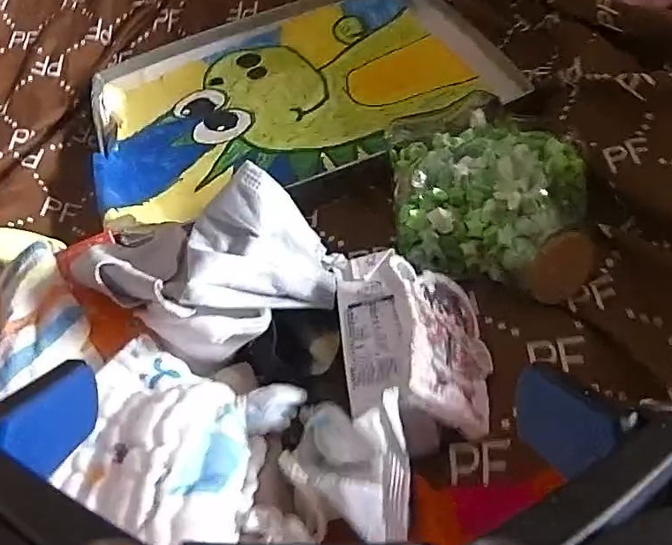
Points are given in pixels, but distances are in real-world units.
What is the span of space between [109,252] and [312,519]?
0.678 feet

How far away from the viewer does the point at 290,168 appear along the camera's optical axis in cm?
53.5

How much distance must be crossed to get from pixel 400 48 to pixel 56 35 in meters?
0.374

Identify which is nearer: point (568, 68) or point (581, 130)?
point (581, 130)

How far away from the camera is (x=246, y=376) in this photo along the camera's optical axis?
362 mm

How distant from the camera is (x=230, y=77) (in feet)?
2.043

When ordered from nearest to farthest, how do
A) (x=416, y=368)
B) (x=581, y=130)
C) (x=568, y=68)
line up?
(x=416, y=368) < (x=581, y=130) < (x=568, y=68)

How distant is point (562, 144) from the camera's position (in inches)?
15.76

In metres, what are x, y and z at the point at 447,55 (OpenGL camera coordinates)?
(0.109, 0.208, -0.602)

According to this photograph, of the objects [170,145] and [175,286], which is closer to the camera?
[175,286]

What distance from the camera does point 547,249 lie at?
34.5 centimetres

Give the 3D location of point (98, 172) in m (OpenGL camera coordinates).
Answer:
(-0.193, 0.079, -0.503)

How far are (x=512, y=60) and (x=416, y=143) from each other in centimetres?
19.6

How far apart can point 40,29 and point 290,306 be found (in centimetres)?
51.2

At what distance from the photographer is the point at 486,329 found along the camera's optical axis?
0.365m

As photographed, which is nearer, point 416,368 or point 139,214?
point 416,368

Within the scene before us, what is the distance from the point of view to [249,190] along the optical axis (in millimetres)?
335

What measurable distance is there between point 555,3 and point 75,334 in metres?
0.474

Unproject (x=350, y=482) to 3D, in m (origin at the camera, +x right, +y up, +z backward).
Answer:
(0.006, -0.089, -0.267)

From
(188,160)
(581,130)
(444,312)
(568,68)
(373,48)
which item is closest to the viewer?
(444,312)

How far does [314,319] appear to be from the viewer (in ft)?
1.213

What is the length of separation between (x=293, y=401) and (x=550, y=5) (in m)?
0.437

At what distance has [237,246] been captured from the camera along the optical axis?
0.339 meters
